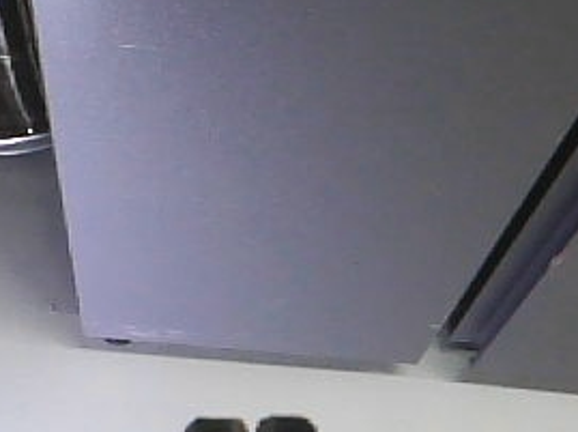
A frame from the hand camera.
**Question:** Depth of the surface at (304, 114) from the viewer? Round it.
**Answer:** 77 cm

**Question:** Please verify whether the lens is less than 50 cm from the surface at (366, 381). Return a boolean.
**Answer:** false

**Question:** Please report how much more distance separates the camera from the surface at (151, 430) than from the surface at (235, 74). Round it.
**Answer:** 33 cm

**Question:** camera to the surface at (331, 3) distance pls
Round it.
**Answer:** 67 cm

**Question:** Camera-to-surface at (97, 394) range? Round it.
**Answer:** 115 cm

